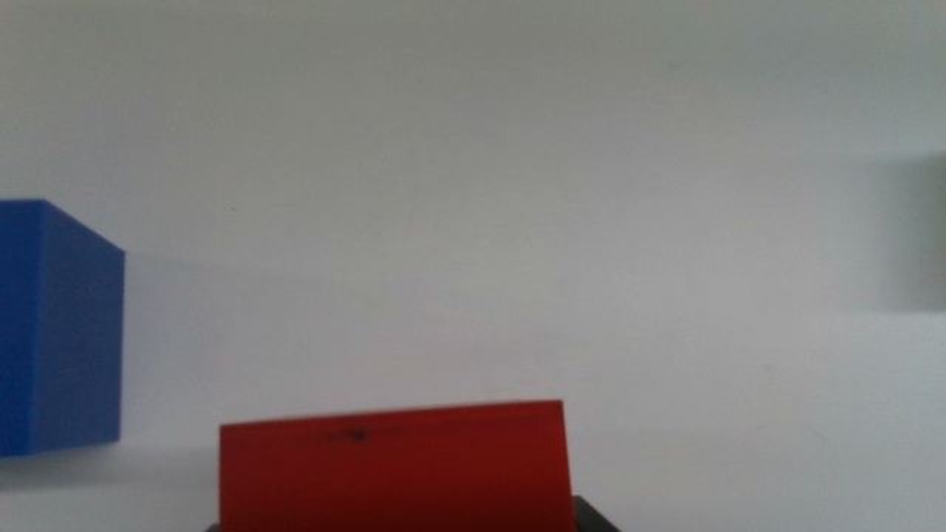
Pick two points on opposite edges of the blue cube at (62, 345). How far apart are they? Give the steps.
Real size ≈ 5.2 cm
Endpoints: (62, 212), (62, 448)
Size in pixels = 448 - 212 = 236 px
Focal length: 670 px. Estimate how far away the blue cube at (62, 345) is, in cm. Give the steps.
Distance from the camera = focal length · real size / size in pixels = 670 · 5.2 / 236 = 14.8 cm
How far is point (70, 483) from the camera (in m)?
0.18
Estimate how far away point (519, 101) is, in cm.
18.5
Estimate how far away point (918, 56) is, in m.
0.18
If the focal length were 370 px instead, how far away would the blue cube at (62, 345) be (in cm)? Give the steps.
Distance from the camera = focal length · real size / size in pixels = 370 · 5.2 / 236 = 8.2 cm
